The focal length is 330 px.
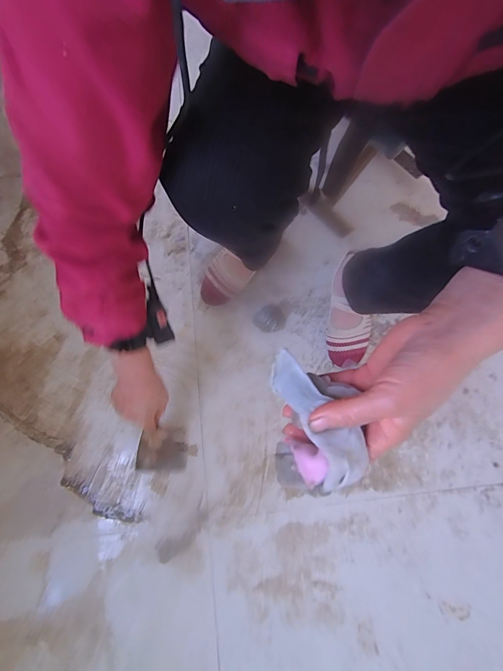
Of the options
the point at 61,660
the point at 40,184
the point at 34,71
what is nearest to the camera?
the point at 34,71

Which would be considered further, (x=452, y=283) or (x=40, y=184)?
(x=40, y=184)

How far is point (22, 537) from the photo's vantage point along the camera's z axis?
541mm

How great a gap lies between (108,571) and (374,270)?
0.663 metres

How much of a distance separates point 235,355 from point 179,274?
21.6cm

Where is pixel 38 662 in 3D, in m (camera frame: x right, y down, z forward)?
(-0.342, 0.525, 0.499)

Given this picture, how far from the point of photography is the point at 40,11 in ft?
0.590

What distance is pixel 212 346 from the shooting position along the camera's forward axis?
658mm

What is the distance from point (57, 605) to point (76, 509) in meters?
0.143

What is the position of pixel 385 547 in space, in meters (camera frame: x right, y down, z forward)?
(0.232, 0.368, 0.545)

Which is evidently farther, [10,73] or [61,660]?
[61,660]

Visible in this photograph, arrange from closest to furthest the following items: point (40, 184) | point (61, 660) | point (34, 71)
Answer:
point (34, 71) → point (40, 184) → point (61, 660)

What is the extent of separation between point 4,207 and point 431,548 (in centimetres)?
106.8

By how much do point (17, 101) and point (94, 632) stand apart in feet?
2.296

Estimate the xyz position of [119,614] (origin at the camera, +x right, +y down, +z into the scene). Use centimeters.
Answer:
(-21.5, 45.4, 51.0)

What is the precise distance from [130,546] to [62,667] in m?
0.185

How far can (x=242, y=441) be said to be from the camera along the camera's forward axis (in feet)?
1.990

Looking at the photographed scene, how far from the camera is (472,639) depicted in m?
0.492

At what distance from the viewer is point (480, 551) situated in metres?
0.541

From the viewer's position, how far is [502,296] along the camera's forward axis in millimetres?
208

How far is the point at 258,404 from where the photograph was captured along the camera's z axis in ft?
2.065

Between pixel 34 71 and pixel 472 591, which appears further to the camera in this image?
pixel 472 591

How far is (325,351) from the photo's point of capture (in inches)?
26.08
